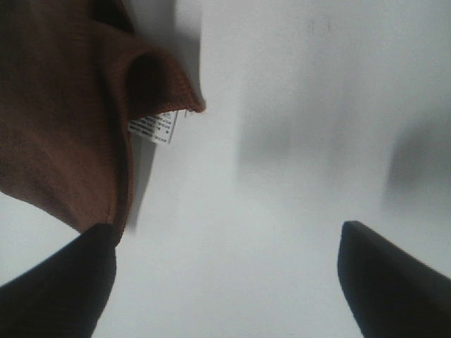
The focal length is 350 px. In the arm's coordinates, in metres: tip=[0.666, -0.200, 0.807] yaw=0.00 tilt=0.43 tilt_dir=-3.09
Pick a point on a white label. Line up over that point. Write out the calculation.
White label: pixel (156, 127)
Going straight down, the gripper lands at: (272, 183)
Gap right in the picture ~ -0.066 m
Gap up in the picture ~ 0.018 m
Picture right, in the arm's axes = (cos(yaw), sin(yaw)) = (cos(0.00), sin(0.00)) = (1.000, 0.000)
Picture up, in the arm's axes = (-sin(yaw), cos(yaw)) = (0.000, 1.000)
Move = gap right * picture right + gap up * picture up = -0.066 * (1.000, 0.000) + 0.018 * (0.000, 1.000) = (-0.066, 0.018) m
New position = tip + move = (0.666, -0.200) + (-0.066, 0.018) = (0.600, -0.182) m
Length of the move = sqrt((-0.066)**2 + 0.018**2) = 0.068 m
Lined up to begin with (within 0.02 m)? 0.068 >= 0.02, so no
